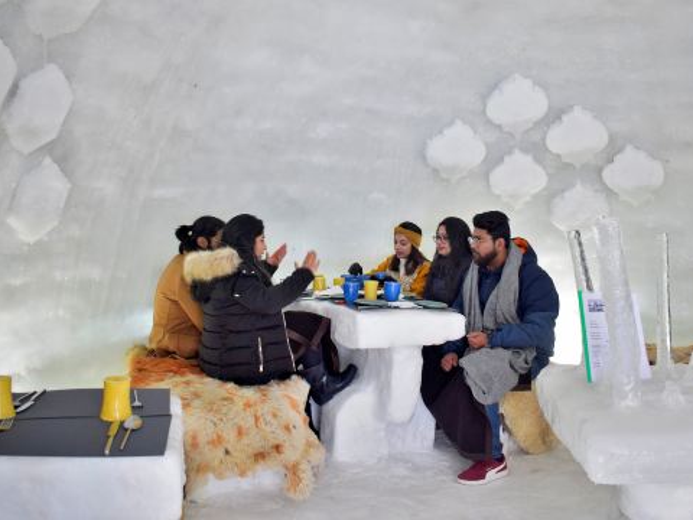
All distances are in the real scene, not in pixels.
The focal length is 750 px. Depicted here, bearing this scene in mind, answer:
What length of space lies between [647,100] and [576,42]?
703 millimetres

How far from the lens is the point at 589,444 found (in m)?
1.99

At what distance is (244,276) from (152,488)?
1.61 m

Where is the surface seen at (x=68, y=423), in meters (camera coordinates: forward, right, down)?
(1.89, -0.68, 0.40)

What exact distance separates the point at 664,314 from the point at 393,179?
11.2 ft

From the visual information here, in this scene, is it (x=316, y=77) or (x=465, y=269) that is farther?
(x=316, y=77)

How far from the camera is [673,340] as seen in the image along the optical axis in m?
5.76

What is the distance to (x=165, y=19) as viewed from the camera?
5138 millimetres

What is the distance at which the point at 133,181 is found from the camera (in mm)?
5170

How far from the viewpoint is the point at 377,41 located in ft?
18.6

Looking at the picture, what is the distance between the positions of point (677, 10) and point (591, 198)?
1.55 m

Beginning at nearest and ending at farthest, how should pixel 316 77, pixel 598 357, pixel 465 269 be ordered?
pixel 598 357 < pixel 465 269 < pixel 316 77

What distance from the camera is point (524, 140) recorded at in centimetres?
582

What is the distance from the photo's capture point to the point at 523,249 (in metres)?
3.57

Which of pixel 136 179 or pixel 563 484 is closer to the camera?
pixel 563 484

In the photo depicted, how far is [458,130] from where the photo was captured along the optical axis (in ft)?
19.1

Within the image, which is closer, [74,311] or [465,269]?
[465,269]

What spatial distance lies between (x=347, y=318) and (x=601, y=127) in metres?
3.38

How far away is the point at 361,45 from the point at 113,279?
2.47 meters

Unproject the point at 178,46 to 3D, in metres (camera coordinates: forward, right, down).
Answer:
(5.22, -1.15, -1.46)

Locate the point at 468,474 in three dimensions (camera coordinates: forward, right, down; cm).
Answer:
(323, 53, 93)

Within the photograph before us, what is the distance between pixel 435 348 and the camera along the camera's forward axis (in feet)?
12.3

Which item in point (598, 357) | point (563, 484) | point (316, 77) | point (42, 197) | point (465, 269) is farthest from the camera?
point (316, 77)
